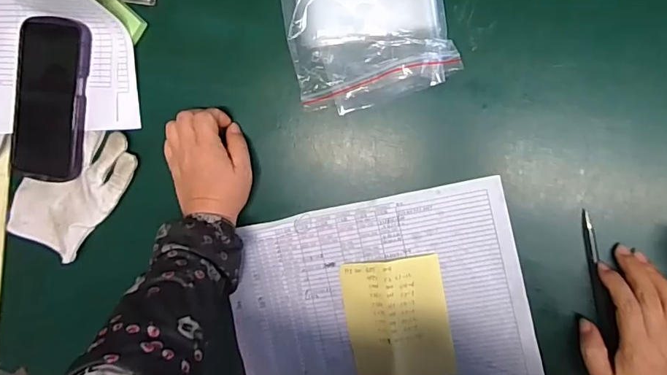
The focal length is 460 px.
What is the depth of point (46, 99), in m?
0.478
